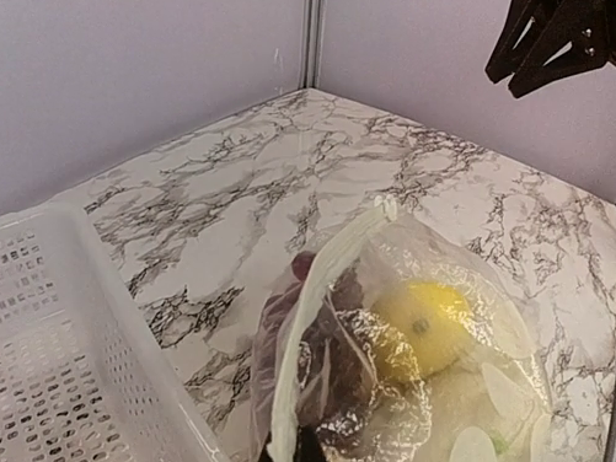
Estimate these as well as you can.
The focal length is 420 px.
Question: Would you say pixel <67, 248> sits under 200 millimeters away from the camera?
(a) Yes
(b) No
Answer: b

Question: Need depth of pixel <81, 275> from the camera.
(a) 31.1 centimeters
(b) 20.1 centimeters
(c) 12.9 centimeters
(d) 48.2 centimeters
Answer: a

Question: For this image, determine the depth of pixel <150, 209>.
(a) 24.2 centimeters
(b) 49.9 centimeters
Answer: b

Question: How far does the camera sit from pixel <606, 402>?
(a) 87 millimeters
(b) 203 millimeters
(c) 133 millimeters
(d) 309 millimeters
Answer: d

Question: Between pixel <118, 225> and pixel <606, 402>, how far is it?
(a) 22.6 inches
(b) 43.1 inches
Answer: a

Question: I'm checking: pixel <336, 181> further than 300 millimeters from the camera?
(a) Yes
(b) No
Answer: a

